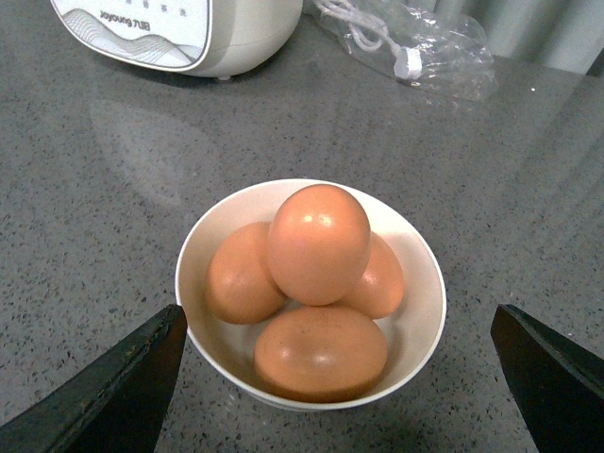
Looking at this photo directly, which side of the picture is the white bowl at x=411, y=329 on, left or right?
[A] right
[B] left
Answer:
[A]
To set a cup down as far from the white bowl at x=411, y=329 as possible, which side of the image should it go on, left or right?
[A] right
[B] left
Answer:
[B]
